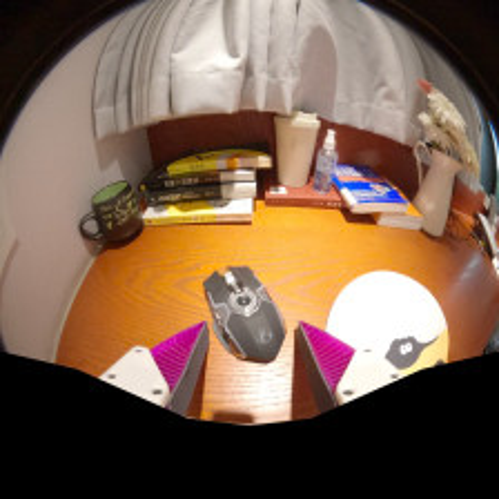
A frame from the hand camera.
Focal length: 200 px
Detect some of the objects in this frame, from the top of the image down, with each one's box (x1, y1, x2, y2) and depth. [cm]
1. beige tumbler cup: [274, 111, 321, 187]; 31.4 cm
2. clear spray bottle: [312, 129, 339, 194]; 32.9 cm
3. book: [165, 149, 272, 176]; 34.8 cm
4. book: [332, 165, 408, 214]; 34.7 cm
5. book: [138, 167, 256, 192]; 35.0 cm
6. book: [265, 178, 345, 209]; 37.8 cm
7. black mug: [80, 180, 143, 243]; 27.0 cm
8. book: [145, 183, 256, 207]; 34.3 cm
9. book: [143, 198, 254, 225]; 33.1 cm
10. book: [372, 203, 423, 229]; 32.0 cm
11. black computer mouse: [203, 267, 285, 363]; 17.4 cm

